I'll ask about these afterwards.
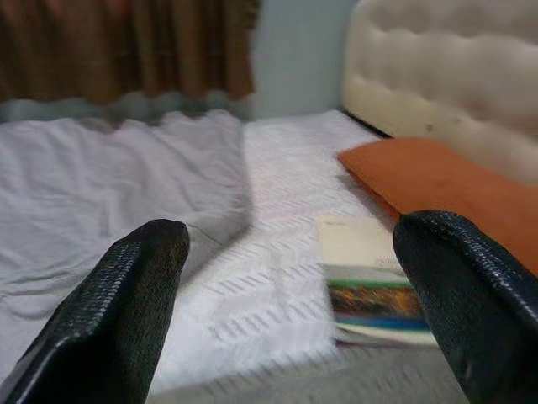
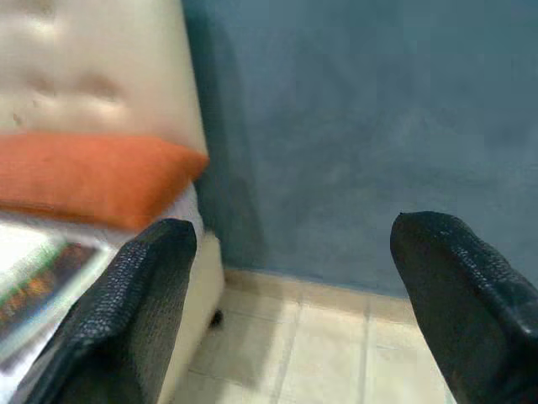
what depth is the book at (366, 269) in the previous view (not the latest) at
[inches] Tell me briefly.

21.6 in, roughly.

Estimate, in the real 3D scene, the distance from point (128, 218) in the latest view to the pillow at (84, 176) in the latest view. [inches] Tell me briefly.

It comes to 4.8 in.

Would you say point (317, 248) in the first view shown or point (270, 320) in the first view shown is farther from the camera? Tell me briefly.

Looks like point (317, 248) in the first view shown.

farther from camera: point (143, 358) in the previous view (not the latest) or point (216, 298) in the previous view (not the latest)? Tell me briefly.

It would be point (216, 298) in the previous view (not the latest).

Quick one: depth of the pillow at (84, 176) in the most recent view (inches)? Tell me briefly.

Somewhere near 21.8 in.

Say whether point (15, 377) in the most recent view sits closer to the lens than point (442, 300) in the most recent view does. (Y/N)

N

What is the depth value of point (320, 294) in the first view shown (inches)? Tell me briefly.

Estimated at 19.9 in.

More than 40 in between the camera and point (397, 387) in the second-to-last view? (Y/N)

N

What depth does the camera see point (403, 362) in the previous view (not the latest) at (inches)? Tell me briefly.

I'd estimate 19.0 in.

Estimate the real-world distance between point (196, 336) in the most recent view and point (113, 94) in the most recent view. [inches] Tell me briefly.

Somewhere around 22.4 in.

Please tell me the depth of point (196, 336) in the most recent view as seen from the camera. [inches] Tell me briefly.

About 31.1 in.

